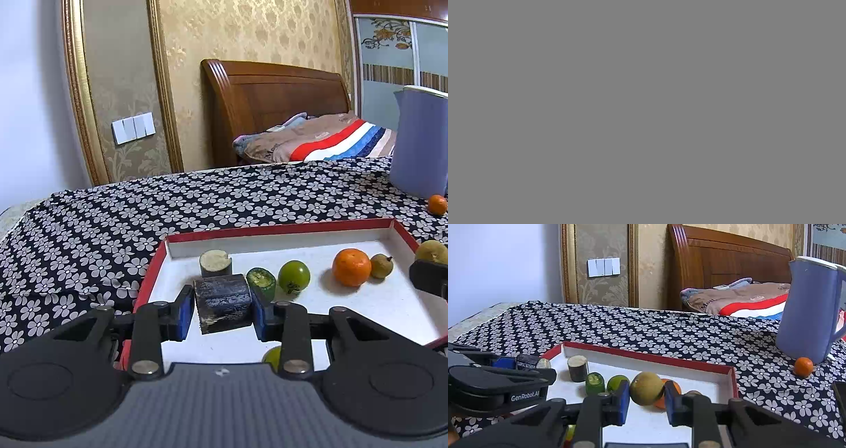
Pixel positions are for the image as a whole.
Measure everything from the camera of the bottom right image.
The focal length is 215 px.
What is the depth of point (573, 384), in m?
0.332
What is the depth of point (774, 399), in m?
0.286
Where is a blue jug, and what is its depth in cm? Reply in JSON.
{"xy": [809, 314], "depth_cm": 36.9}
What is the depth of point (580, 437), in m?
0.061
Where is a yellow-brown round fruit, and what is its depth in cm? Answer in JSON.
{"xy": [646, 388], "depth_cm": 13.4}
